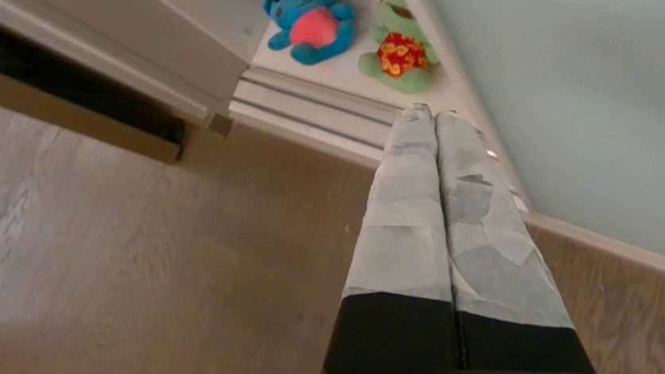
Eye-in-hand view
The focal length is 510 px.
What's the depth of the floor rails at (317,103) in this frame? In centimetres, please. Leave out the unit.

91.9

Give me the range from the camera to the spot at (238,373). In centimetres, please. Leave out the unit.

95.6

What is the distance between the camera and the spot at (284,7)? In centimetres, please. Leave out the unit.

87.4

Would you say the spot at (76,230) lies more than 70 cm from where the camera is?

yes

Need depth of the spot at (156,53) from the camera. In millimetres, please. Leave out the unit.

844

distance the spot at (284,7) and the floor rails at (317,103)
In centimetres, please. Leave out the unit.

17.6

